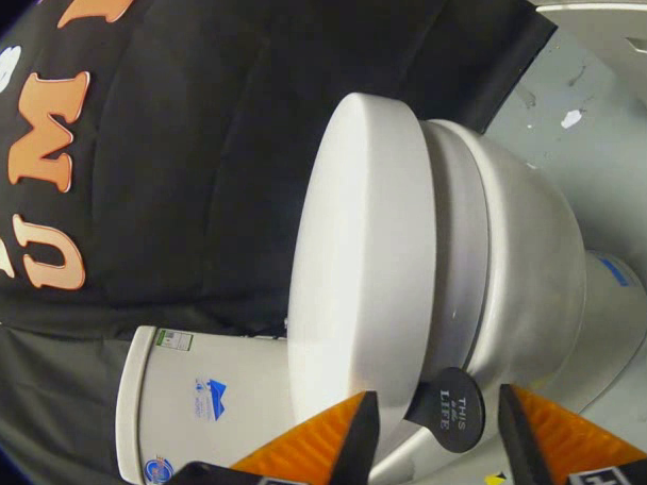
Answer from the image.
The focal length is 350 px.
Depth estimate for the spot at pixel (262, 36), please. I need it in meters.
0.726 m or so.

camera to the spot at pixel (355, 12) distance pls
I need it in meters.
Looks like 0.700 m.

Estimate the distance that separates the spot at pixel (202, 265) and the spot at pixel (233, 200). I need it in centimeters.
approx 30.8 cm

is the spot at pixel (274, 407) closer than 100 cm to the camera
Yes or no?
Yes.

